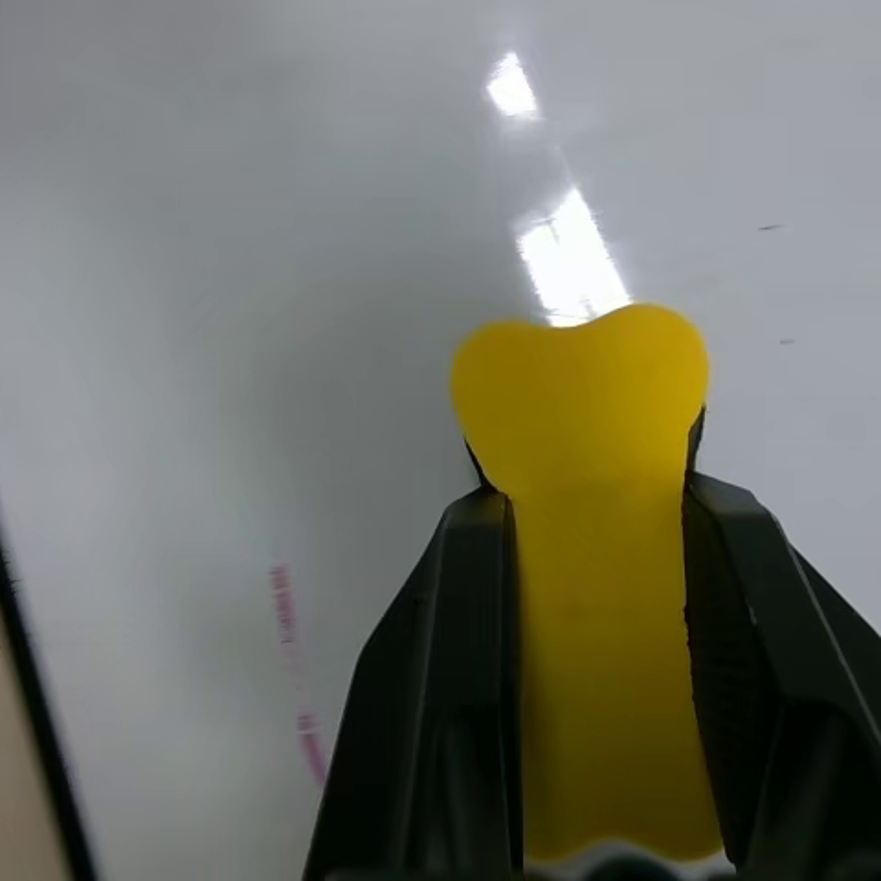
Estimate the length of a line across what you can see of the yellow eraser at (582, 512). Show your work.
Physical span ≈ 6.3 cm
Edges: (577, 325), (591, 846)
Span in the image = √((591 - 577)² + (846 - 325)²) = 521 px
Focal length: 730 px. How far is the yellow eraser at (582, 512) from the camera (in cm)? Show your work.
Distance from the camera = focal length · physical span / span in the image = 730 · 6.3 / 521 = 8.8 cm
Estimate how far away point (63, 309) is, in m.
0.12
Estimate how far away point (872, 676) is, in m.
0.06
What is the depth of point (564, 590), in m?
0.09
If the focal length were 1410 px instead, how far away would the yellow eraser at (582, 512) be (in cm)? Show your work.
Distance from the camera = focal length · physical span / span in the image = 1410 · 6.3 / 521 = 17.0 cm
